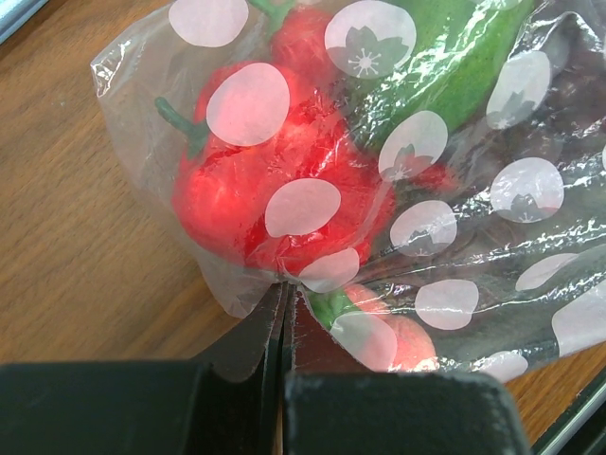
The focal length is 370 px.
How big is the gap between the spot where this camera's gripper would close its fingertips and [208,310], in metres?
0.059

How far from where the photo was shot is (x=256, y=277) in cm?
13.4

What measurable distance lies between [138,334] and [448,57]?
7.15 inches

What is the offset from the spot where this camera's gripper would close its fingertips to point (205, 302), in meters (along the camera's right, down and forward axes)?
(-0.044, 0.012, 0.037)

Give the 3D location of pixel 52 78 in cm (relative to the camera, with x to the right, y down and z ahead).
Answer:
(-11.2, -6.6, 15.9)

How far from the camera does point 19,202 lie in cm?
16.2

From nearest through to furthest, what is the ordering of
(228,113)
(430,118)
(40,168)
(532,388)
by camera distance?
(228,113) < (430,118) < (40,168) < (532,388)

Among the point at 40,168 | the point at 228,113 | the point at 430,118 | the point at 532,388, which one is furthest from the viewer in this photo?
the point at 532,388

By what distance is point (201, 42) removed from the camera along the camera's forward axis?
0.120 m

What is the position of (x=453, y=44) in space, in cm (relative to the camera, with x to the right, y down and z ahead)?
(5.1, -6.7, 13.1)

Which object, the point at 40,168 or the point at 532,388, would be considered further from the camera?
the point at 532,388

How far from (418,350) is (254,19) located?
0.133 m

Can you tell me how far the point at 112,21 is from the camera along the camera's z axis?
16.1cm

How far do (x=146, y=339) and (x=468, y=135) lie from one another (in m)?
0.173

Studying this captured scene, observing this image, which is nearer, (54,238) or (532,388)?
(54,238)

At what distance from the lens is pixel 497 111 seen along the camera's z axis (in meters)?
0.141

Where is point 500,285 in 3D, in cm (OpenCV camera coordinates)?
(7.9, 2.3, 15.2)

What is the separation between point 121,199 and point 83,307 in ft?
0.179

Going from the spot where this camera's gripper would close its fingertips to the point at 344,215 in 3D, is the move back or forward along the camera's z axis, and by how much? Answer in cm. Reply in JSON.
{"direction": "back", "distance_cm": 2.0}

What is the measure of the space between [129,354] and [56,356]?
0.106 ft

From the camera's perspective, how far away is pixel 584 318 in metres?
0.147

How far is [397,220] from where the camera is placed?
0.143 metres

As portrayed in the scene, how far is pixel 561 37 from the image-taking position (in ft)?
0.474

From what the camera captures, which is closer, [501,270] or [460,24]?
[460,24]

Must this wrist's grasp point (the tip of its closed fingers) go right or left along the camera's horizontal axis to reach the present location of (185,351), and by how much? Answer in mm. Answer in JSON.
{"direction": "left", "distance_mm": 55}

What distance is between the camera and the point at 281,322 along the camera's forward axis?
0.331ft

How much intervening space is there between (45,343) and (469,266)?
0.195 metres
